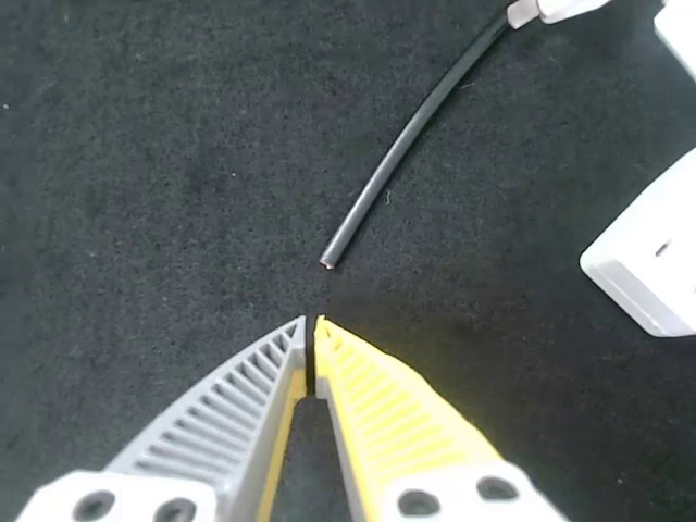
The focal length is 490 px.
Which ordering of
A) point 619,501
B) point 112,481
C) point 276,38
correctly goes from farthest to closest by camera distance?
point 276,38 → point 619,501 → point 112,481

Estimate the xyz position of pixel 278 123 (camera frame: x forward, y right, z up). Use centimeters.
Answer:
(14.6, -1.7, 3.9)

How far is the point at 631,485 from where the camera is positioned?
0.128m

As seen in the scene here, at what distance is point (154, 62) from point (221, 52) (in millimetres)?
21

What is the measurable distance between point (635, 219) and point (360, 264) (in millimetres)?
70

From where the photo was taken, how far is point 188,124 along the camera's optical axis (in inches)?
5.82

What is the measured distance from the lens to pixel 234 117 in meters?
0.147

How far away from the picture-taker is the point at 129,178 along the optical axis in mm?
147

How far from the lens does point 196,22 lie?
5.98 inches

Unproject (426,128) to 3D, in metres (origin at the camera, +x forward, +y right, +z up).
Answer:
(0.143, 0.026, 0.037)

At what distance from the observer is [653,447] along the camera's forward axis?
129mm

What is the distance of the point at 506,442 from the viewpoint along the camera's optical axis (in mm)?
131

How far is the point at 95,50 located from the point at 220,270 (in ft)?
0.260

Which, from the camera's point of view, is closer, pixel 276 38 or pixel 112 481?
pixel 112 481

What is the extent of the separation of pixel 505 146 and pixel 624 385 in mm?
72

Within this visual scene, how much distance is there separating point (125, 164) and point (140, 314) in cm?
4.5

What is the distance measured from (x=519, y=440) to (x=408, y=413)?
56mm

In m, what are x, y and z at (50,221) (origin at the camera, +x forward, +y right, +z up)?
(0.147, -0.084, 0.010)

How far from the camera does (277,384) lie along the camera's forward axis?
100 millimetres

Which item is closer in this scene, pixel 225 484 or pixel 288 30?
pixel 225 484

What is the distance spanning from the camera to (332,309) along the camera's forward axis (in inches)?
5.44

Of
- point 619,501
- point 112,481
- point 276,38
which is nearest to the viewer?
point 112,481
